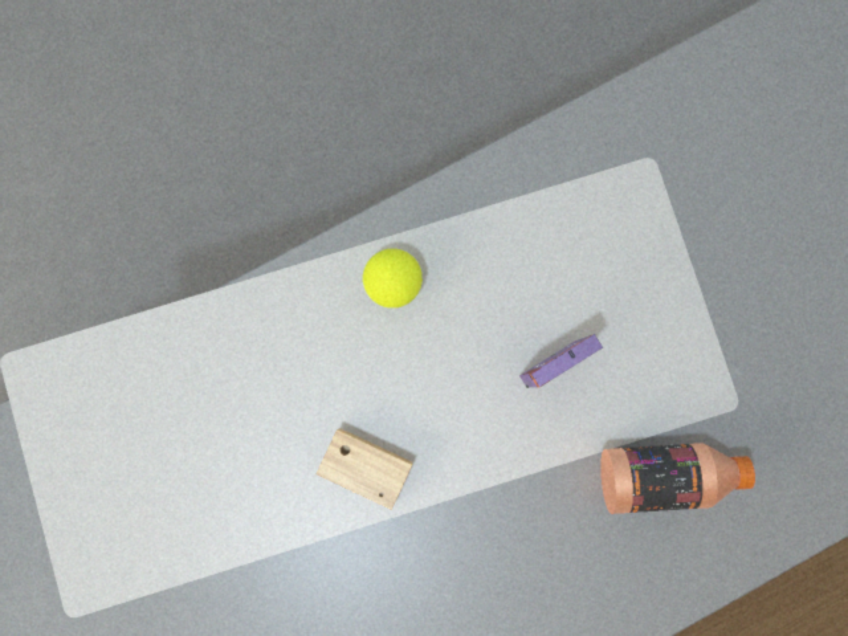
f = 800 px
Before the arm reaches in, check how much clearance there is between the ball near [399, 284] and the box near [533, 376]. about 124 mm
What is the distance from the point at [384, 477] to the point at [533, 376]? about 170 mm
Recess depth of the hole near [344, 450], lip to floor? about 19 mm
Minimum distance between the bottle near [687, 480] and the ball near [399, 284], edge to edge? about 226 mm
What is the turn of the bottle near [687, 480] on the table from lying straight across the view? about 4°
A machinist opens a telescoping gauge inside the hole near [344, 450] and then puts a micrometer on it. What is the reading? about 10 mm
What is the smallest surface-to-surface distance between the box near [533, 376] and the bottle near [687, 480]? about 84 mm
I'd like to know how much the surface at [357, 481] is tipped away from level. about 0°
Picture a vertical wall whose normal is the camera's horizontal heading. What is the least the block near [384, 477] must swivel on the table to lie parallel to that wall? about 25°
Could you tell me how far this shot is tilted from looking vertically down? about 5°
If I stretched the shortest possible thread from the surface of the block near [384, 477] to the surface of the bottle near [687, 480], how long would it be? about 179 mm
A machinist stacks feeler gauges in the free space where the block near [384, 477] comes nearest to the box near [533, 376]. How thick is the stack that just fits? about 131 mm
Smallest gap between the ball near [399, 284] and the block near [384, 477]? about 122 mm
